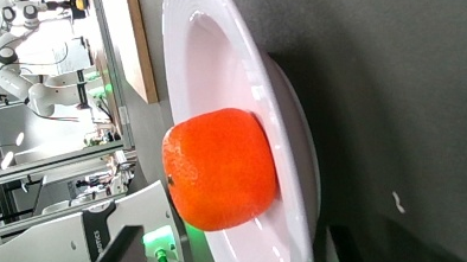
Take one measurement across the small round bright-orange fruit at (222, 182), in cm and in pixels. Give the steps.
True size ≈ 6.3 cm
Edge pixels: (204, 114), (234, 226)
Size in the image = √((234 - 204)² + (226 - 114)²) = 116 px
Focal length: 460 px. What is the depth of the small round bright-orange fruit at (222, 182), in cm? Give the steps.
Depth = focal length × true size / size in the image = 460 × 6.3 / 116 = 25.0 cm
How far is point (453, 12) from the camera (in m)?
0.117
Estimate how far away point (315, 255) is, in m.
0.213
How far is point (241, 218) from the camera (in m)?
0.247
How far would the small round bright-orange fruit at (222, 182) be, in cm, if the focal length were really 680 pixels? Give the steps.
Depth = focal length × true size / size in the image = 680 × 6.3 / 116 = 36.9 cm
